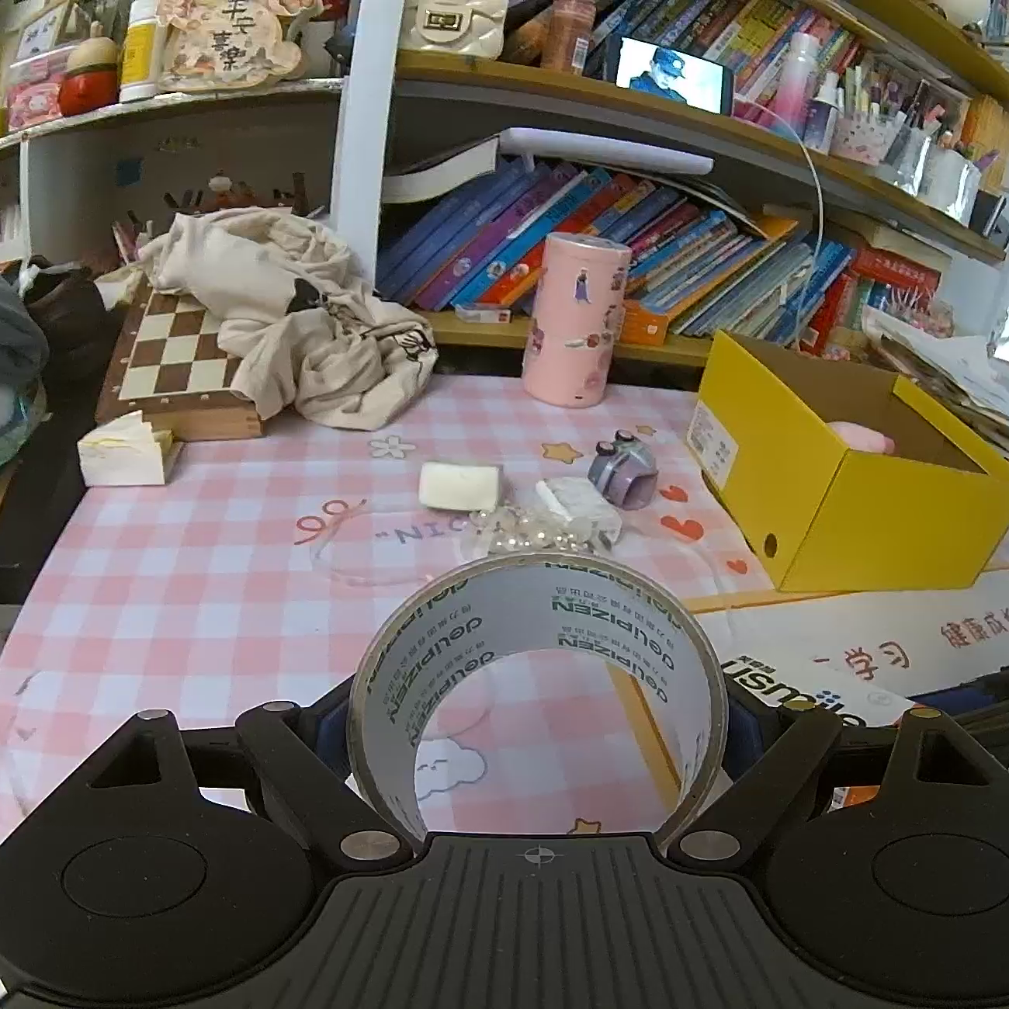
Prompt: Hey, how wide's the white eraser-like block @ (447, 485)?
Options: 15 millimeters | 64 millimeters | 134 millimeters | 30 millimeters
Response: 30 millimeters

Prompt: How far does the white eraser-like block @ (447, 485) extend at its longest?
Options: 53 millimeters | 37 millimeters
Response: 53 millimeters

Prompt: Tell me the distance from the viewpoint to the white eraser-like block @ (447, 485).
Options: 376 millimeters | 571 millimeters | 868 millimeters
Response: 376 millimeters

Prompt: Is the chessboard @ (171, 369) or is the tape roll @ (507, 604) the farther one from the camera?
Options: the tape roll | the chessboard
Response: the chessboard

